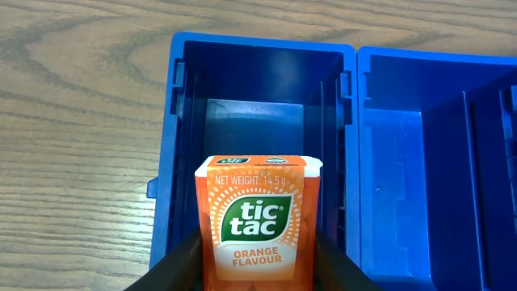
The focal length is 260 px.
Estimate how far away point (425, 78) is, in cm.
16.2
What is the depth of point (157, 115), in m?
0.21
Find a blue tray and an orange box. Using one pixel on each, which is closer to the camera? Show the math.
Blue tray: at (401, 115), depth ≈ 22.0 cm
Orange box: at (257, 190), depth ≈ 7.1 cm
Compare the depths: 7.1 < 22.0
Closer: orange box
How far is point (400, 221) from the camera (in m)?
0.20
